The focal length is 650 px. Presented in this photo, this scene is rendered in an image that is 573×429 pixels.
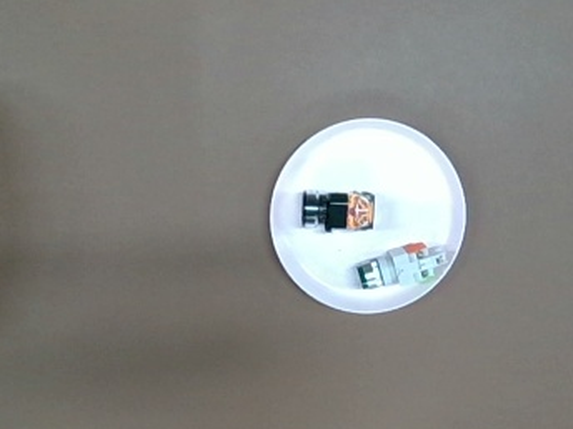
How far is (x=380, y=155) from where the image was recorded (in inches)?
24.16

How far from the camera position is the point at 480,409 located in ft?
2.104

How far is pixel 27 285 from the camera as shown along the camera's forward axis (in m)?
0.643

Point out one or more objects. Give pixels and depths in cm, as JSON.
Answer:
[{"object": "small white plate", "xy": [415, 182], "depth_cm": 61.5}, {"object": "small white-and-silver switch", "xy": [407, 265], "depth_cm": 59.4}, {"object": "orange switch", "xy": [340, 212], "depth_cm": 59.6}]

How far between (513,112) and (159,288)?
0.382 metres

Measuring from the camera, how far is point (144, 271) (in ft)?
2.093

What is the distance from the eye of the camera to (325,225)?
1.965 ft

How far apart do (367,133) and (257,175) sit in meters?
0.111

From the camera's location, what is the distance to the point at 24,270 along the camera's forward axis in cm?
64.1

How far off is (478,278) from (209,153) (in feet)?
0.950

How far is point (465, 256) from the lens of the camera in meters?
0.626

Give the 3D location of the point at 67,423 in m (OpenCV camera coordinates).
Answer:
(-0.226, 0.216, 0.657)

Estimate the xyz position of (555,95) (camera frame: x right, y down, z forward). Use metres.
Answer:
(0.254, -0.112, 0.607)

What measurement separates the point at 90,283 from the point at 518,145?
1.434ft

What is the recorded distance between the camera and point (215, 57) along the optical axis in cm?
61.5
